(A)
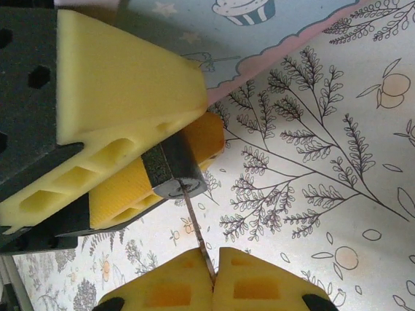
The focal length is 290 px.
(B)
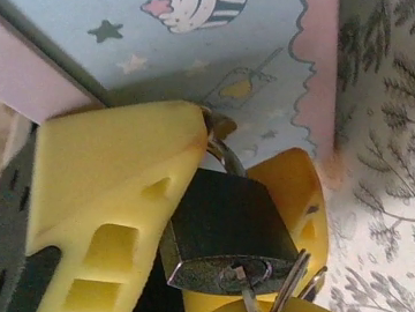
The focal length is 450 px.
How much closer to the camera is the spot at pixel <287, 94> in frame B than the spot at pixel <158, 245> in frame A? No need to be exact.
7 cm
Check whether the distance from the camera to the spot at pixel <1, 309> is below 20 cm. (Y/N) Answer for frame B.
Y
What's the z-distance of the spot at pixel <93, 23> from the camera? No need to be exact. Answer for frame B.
9 cm
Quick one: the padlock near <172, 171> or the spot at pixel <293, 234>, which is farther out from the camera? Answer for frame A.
the spot at pixel <293, 234>
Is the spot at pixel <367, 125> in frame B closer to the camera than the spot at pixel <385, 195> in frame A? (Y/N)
N
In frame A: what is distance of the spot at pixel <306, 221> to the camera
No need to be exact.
13 cm
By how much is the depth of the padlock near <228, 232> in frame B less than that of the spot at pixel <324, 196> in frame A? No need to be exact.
2 cm
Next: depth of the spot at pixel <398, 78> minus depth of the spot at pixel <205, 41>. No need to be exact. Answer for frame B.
4 cm
